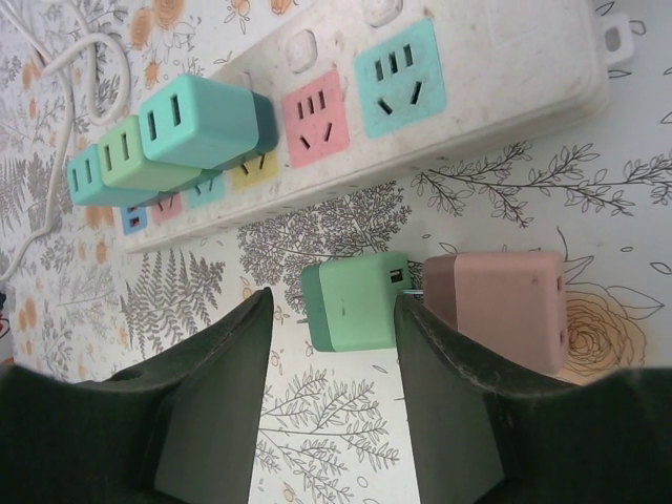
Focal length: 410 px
Q: Which of the two gets the smaller horizontal pixel coordinate, the strip or the loose green plug at (353, 306)? Return JSON.
A: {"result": "the loose green plug"}
Q: If a sheet were pulled sideways across the picture so it covered the loose green plug at (353, 306) before the pink plug at (504, 306), which side would it come from, left or right? Return JSON.
A: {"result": "left"}
Q: Calling sorted(objects, key=lambda o: o.y) on pixel coordinates with y pointing down, which is first, the loose green plug at (353, 306) or the strip? Return JSON.
A: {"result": "the strip"}
